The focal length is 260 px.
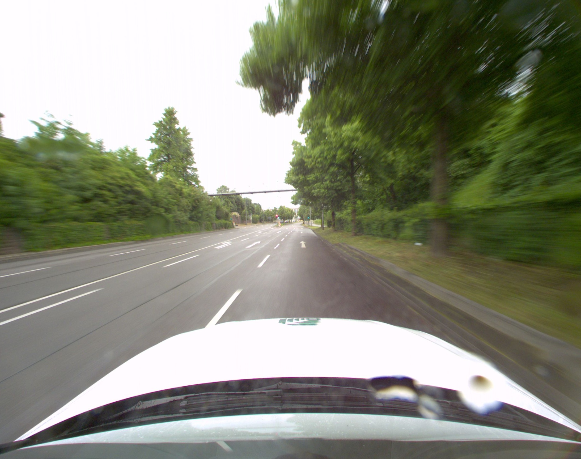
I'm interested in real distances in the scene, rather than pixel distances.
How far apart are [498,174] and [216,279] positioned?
46.7 ft

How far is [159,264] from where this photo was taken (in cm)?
971

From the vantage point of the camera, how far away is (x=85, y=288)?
6345 mm

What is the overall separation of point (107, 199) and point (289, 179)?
14.5 metres

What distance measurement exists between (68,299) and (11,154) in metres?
14.4

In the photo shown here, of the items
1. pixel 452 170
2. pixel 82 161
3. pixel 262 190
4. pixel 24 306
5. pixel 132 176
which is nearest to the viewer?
pixel 24 306

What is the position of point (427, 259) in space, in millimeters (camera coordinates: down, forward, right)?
(762, 6535, 3500)

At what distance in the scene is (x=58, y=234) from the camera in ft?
46.2

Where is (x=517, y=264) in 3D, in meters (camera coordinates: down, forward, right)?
(0.67, 4.98, 4.46)

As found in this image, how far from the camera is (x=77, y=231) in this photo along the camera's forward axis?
15274 mm

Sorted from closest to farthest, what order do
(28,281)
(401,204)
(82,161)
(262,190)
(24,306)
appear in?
(24,306) → (28,281) → (82,161) → (401,204) → (262,190)

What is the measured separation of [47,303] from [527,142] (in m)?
17.6

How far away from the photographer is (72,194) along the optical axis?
1544 cm

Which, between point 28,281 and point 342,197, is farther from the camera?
point 342,197

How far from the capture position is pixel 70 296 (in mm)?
5706

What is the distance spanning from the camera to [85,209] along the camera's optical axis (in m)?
16.8

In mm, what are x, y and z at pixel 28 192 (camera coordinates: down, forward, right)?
(-1700, 12088, -12025)

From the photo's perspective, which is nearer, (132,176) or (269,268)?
(269,268)

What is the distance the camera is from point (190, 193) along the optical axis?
3435 cm

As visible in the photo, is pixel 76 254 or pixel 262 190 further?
pixel 262 190

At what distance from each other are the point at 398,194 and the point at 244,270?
21796mm

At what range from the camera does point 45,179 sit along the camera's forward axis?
1477 cm

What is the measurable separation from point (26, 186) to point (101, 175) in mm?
7218
